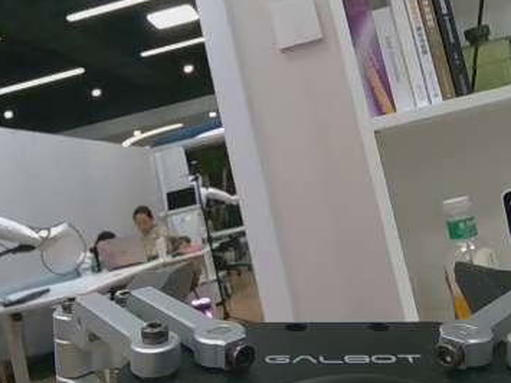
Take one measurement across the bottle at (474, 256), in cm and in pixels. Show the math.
True size ≈ 6.6 cm
Endpoints: (447, 258), (494, 256)
Apparent size = √((494 − 447)² + (258 − 256)²) = 47 px
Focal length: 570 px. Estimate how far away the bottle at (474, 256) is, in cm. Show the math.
Distance from the camera = focal length × true size ÷ apparent size = 570 × 6.6 ÷ 47 = 80.0 cm
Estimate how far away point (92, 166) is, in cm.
630.1
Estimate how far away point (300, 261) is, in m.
1.073
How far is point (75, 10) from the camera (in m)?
6.192
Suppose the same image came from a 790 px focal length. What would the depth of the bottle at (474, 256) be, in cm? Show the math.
Distance from the camera = focal length × true size ÷ apparent size = 790 × 6.6 ÷ 47 = 110.9 cm
